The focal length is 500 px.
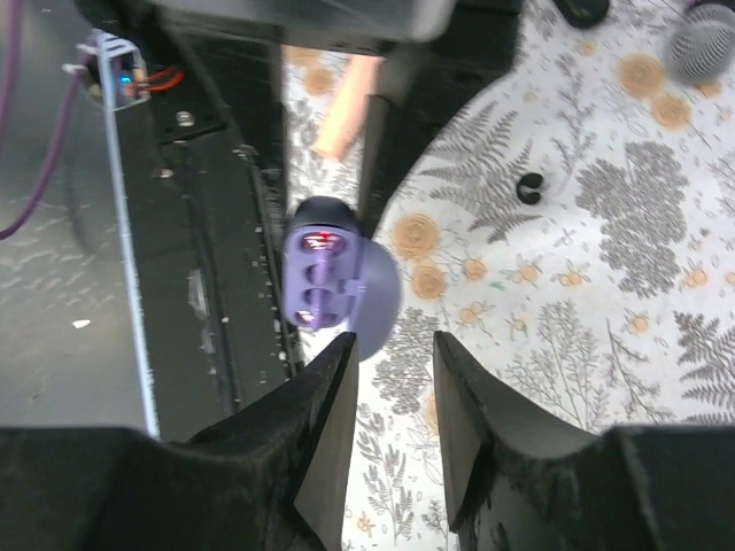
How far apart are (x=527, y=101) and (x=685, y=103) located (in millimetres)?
130

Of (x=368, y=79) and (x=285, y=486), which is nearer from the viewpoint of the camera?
(x=285, y=486)

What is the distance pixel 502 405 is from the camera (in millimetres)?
86

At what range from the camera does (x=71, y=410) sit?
0.443 m

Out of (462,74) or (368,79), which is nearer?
(462,74)

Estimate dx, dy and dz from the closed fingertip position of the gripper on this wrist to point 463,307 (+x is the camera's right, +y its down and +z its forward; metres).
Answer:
(0.070, 0.006, 0.254)

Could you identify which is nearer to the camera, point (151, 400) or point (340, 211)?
point (340, 211)

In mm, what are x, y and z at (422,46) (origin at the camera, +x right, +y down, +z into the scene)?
(13, -53, 115)

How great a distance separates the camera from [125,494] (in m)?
0.034

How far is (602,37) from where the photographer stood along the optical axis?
42.4 cm

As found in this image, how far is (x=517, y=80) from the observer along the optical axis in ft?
1.412

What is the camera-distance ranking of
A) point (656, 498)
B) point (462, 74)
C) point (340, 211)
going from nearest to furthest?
point (656, 498) < point (462, 74) < point (340, 211)

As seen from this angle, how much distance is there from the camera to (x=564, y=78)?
0.423 meters

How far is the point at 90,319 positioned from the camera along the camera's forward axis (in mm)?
456

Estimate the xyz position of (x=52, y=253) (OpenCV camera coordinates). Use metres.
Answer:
(-0.292, -0.021, 0.476)

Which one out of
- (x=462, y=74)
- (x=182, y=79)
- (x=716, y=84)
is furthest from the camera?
(x=182, y=79)

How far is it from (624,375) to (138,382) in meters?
0.401

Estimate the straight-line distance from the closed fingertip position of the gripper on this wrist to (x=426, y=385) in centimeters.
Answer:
26.0

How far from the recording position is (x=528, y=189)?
406 millimetres

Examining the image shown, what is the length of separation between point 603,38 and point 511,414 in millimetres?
452

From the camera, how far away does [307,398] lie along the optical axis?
92mm

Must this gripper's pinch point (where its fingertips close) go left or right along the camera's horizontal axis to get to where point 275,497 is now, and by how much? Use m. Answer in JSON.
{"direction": "left", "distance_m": 0.019}

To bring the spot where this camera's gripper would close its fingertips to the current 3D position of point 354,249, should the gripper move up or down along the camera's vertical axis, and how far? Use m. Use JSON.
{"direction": "up", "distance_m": 0.030}

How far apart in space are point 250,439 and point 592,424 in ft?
1.195

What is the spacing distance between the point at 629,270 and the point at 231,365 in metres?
0.337

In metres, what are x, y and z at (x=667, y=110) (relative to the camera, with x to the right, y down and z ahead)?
(0.253, -0.139, 0.402)

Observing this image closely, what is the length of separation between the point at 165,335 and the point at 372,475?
21.3 centimetres
